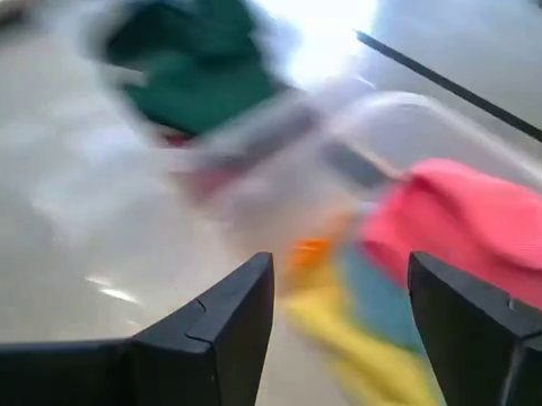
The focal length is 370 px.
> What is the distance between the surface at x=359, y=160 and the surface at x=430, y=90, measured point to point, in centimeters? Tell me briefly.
The 3D distance between the surface at x=359, y=160 and the surface at x=430, y=90 comes to 16.3 centimeters.
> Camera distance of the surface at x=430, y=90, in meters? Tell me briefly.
The z-distance from the camera to the surface at x=430, y=90 is 0.478 meters.
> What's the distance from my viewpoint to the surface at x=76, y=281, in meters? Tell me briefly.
The z-distance from the camera to the surface at x=76, y=281 is 0.365 meters.
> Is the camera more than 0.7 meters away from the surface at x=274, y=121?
nope
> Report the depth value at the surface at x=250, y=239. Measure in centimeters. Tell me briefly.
The depth of the surface at x=250, y=239 is 37.3 centimeters.
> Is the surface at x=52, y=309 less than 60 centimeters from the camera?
yep
